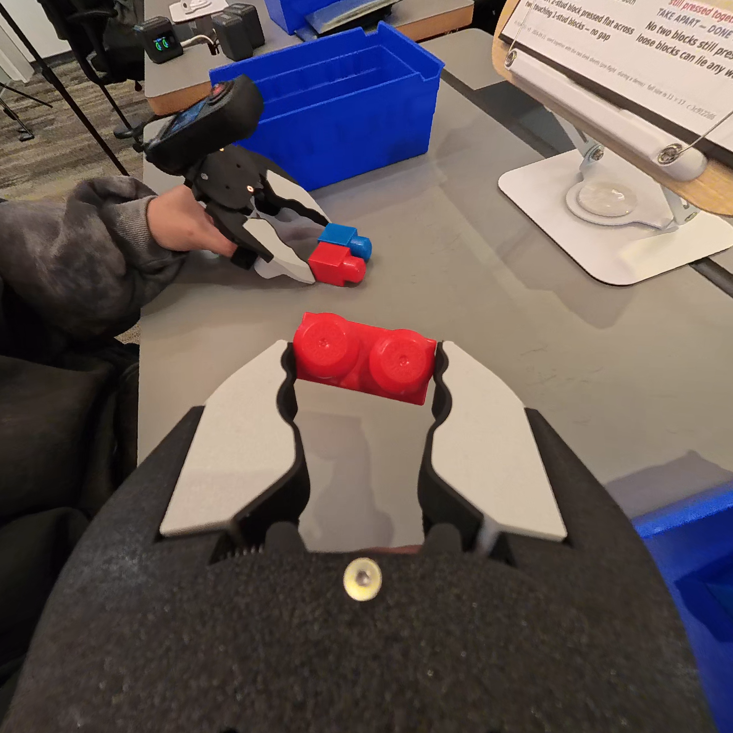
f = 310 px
Checking the point at [173, 308] against the point at [377, 469], the one with less depth is the point at [377, 469].
Between the point at [214, 101] and the point at [267, 501], the one more in the foreground is the point at [267, 501].
The distance from the camera to the point at [467, 547] is 6.8 cm.
A string stretched from the point at [173, 308] to the point at [267, 501] would measure 38.6 cm.
From the lens, the point at [588, 520] is about 6.2 cm away.
